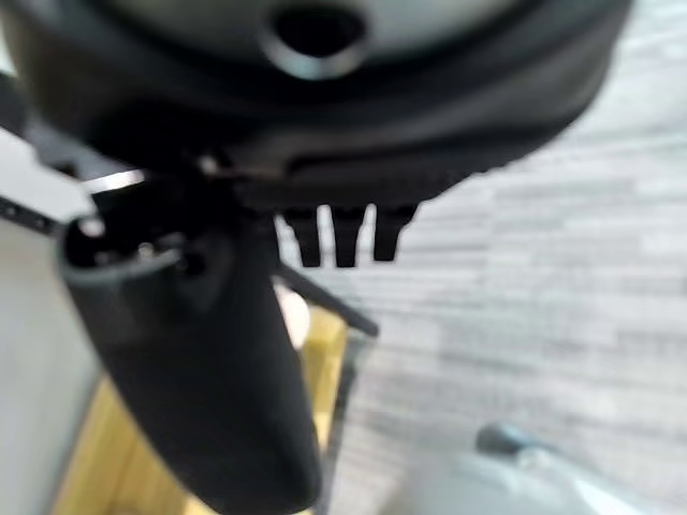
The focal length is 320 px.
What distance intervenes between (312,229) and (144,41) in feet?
0.231

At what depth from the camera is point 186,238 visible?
6.2 cm

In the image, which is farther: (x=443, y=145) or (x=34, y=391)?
(x=34, y=391)

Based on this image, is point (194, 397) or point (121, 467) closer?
point (194, 397)

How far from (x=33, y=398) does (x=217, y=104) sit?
0.557 m

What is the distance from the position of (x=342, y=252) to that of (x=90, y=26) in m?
0.121

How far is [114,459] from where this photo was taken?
46.3 cm

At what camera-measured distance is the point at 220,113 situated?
0.046 m

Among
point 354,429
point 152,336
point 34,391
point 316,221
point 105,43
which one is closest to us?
point 105,43

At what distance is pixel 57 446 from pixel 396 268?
61.3 cm

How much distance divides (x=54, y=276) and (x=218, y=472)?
0.466 m

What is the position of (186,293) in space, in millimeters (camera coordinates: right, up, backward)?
(-29, -5, -60)

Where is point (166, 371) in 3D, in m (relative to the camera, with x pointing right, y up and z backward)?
(-0.035, -0.021, -0.065)

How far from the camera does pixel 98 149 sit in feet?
0.169

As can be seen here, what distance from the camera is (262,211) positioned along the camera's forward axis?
2.75 inches

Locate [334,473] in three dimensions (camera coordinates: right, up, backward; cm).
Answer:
(-1.5, -37.5, -59.4)

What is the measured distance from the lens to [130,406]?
7.1 centimetres

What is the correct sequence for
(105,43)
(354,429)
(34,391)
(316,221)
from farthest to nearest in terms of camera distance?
1. (354,429)
2. (34,391)
3. (316,221)
4. (105,43)

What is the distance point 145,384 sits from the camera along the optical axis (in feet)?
0.219

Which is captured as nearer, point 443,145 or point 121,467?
point 443,145

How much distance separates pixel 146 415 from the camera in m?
0.072

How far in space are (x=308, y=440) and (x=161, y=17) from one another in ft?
0.325

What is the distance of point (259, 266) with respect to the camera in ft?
0.233
